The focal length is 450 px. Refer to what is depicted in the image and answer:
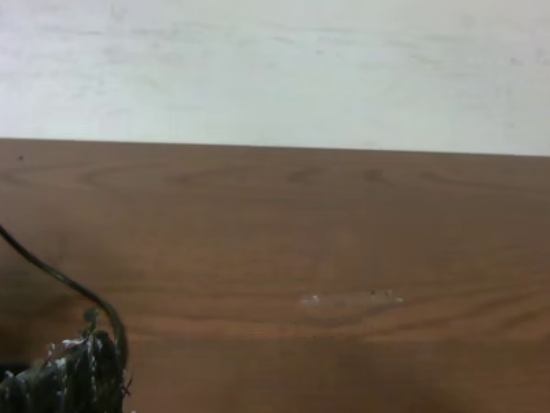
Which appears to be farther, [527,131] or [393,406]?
[527,131]

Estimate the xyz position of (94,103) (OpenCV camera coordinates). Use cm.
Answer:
(-22.6, -13.0, 60.2)

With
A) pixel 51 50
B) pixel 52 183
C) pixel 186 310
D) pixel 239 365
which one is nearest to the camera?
pixel 239 365

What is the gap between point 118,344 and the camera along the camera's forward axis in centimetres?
32.2

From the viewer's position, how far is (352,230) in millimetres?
437

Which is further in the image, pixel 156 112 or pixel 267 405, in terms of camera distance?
pixel 156 112

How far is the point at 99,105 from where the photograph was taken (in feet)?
1.979

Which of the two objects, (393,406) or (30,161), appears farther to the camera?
(30,161)

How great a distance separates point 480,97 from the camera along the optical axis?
1.839 feet

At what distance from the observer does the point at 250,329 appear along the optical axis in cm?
32.9

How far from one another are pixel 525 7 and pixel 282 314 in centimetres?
46.7

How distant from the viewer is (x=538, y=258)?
0.392m

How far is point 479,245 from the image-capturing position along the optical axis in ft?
1.350

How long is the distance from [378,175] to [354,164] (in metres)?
0.039

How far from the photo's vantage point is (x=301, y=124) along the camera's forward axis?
59.8 cm

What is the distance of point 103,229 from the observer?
17.61 inches

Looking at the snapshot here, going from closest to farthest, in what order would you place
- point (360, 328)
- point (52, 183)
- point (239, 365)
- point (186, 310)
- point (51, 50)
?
point (239, 365) < point (360, 328) < point (186, 310) < point (52, 183) < point (51, 50)

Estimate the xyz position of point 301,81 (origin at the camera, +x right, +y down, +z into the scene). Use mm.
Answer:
(36, -158, 570)

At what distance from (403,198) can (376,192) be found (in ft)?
0.107

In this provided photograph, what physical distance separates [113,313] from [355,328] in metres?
0.181

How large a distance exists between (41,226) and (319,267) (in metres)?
0.269

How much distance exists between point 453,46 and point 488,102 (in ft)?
0.303

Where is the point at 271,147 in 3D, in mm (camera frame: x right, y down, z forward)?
(-2, -79, 612)
